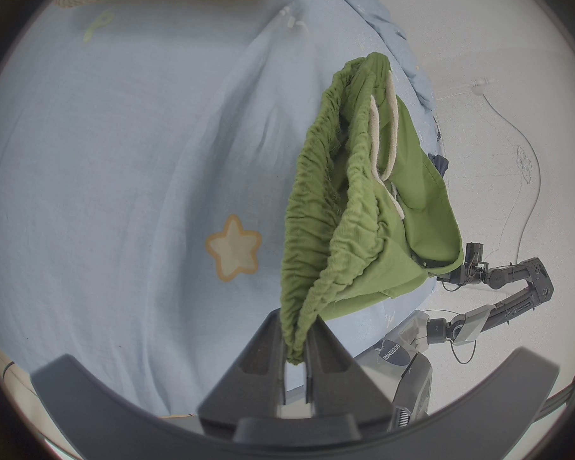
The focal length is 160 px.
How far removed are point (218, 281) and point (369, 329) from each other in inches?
8.78

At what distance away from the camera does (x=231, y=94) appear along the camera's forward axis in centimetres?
8.5

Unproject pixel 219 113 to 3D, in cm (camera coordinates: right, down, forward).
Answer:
(-4.2, -7.0, 8.2)

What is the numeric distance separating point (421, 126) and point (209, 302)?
765 mm

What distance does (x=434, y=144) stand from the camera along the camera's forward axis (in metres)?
0.609

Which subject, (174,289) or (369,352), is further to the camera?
(369,352)

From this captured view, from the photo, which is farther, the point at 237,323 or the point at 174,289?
the point at 237,323

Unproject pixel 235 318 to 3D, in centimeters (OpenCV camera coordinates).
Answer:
(-3.3, 5.6, 9.4)

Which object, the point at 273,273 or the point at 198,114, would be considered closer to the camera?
the point at 198,114

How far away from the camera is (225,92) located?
3.24 inches

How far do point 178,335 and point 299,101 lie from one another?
18.9 centimetres

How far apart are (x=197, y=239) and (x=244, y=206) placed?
3.3 cm

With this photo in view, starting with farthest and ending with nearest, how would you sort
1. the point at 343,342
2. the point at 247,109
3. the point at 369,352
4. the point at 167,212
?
the point at 369,352 > the point at 343,342 > the point at 247,109 > the point at 167,212

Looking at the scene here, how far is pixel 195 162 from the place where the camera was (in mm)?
78

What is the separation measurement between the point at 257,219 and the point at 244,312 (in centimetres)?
6.0

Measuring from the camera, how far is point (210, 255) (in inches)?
3.38

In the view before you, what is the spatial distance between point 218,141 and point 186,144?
19mm

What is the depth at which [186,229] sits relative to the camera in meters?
0.077

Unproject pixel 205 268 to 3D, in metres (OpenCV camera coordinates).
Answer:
(-0.045, 0.021, 0.084)

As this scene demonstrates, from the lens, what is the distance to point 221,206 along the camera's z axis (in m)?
0.089

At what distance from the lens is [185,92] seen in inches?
2.72

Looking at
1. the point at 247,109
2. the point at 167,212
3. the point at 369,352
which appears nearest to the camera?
the point at 167,212

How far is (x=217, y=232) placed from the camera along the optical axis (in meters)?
0.088
